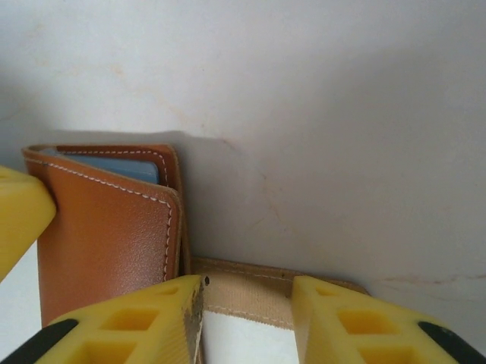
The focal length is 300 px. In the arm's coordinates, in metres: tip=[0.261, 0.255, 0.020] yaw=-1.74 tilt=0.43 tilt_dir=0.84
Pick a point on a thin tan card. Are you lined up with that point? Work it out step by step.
Thin tan card: pixel (243, 293)
Spot straight below the gripper: (251, 280)
Error right in the image: about -0.003 m
Error up in the image: about -0.006 m
Image right, in the arm's axes = (cos(yaw), sin(yaw)) = (cos(-1.74), sin(-1.74)) = (-0.168, -0.986)
Image up, in the arm's axes = (-sin(yaw), cos(yaw)) = (0.986, -0.168)
Move = error right * image right + error up * image up = -0.003 * (-0.168, -0.986) + (-0.006) * (0.986, -0.168) = (-0.005, 0.004) m
New position = tip + move = (0.261, 0.255) + (-0.005, 0.004) = (0.256, 0.259) m
Distance to move = sqrt((-0.005)^2 + 0.004^2) = 0.006 m
Lined up (within 0.02 m)? 0.006 < 0.02, so yes
